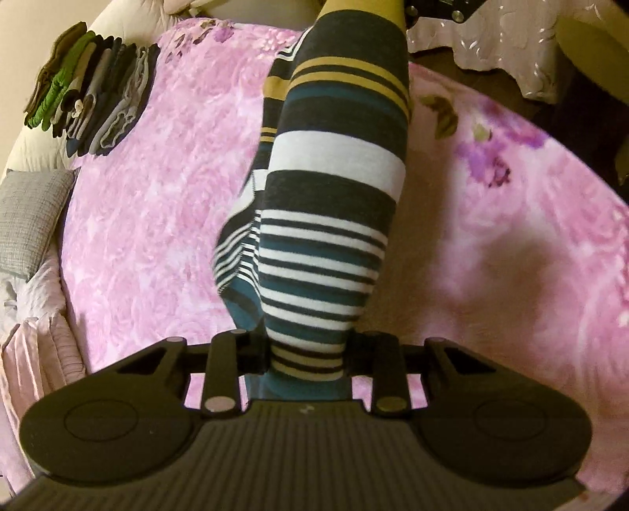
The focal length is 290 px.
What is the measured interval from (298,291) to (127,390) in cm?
6.8

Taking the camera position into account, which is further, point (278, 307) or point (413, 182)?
point (413, 182)

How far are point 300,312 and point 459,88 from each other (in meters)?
0.315

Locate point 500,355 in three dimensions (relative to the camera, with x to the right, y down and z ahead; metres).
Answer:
(0.162, 0.077, 0.200)

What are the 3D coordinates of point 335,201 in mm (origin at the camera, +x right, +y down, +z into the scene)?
(10, -23, 107)

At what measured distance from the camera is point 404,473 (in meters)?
0.043

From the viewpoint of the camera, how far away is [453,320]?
0.225 meters

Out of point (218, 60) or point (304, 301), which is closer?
point (304, 301)

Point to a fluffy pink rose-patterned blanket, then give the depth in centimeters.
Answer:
[157,204], 45.0 centimeters

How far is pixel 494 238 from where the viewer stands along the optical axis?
0.723ft

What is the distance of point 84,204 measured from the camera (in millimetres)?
630

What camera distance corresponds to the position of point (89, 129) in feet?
1.803

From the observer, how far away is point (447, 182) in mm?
246

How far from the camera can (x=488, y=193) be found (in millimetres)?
228

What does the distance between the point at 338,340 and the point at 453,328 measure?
161 millimetres

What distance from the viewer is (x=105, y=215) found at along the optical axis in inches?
21.39

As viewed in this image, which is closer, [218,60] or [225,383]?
[225,383]

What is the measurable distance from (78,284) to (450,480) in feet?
2.586
